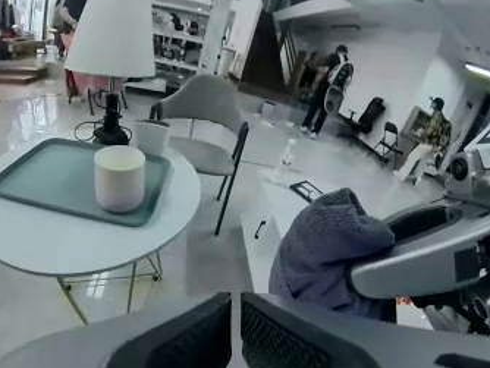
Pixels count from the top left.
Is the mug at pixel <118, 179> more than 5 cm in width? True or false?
True
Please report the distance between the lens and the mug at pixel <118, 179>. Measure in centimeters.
32.5 cm
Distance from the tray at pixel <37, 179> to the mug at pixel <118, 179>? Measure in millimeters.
218 mm
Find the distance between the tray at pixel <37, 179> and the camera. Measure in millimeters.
363 mm
